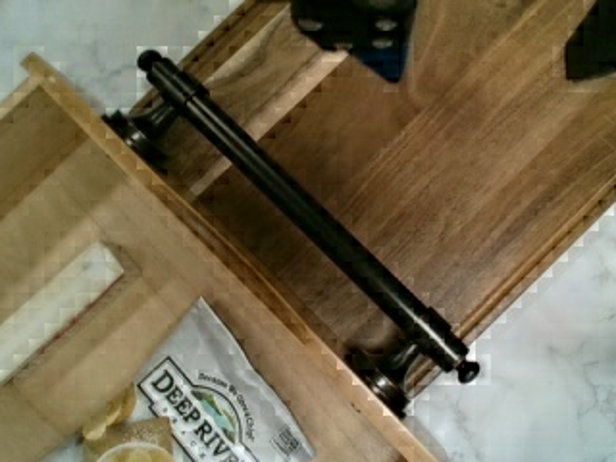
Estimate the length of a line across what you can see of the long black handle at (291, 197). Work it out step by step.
True size ≈ 30.0 cm
Edges: (144, 53), (474, 377)
Size in the image = √((474 - 144)² + (377 - 53)²) = 462 px
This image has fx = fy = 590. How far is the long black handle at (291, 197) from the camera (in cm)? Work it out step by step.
Depth = focal length × true size / size in the image = 590 × 30.0 / 462 = 38.3 cm
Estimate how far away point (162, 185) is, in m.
0.358
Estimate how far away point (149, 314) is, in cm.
42.5
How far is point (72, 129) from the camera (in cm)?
42.6
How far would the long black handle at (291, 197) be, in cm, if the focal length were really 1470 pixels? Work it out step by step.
Depth = focal length × true size / size in the image = 1470 × 30.0 / 462 = 95.5 cm
